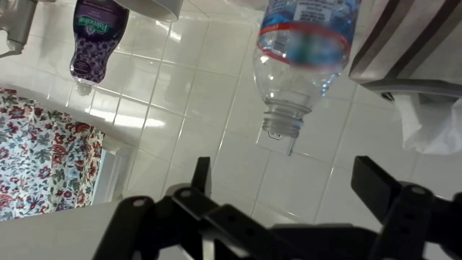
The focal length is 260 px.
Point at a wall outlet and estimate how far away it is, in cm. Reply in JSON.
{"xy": [275, 142], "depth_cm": 48.1}
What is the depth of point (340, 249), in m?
0.084
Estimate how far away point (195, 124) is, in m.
0.576
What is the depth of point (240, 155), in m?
0.516
